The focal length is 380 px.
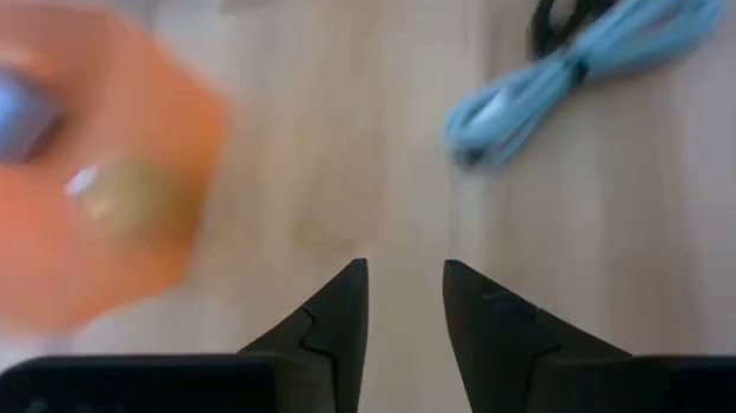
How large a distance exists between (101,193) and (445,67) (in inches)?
6.53

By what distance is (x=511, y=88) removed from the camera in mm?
147

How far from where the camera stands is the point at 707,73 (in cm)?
14.3

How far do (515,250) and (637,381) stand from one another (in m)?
0.122

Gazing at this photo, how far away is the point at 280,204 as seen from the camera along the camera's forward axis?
18.6 cm

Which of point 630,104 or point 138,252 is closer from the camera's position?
point 630,104

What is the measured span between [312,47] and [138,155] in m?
0.115

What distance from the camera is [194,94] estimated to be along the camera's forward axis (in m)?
0.206

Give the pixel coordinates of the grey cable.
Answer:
[570, 65]

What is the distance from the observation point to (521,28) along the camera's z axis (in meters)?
0.163

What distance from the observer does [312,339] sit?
0.062m

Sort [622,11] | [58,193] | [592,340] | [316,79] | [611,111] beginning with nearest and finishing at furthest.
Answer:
[592,340]
[622,11]
[611,111]
[316,79]
[58,193]

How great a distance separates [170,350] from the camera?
0.641 ft

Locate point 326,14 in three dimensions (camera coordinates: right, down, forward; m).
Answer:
(-0.020, -0.095, 0.189)

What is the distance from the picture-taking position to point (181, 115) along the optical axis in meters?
0.206

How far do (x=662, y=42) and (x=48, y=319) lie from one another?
32.7 centimetres

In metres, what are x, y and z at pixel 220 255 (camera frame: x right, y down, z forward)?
(-0.074, 0.025, 0.192)

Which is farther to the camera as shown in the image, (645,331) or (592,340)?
(645,331)
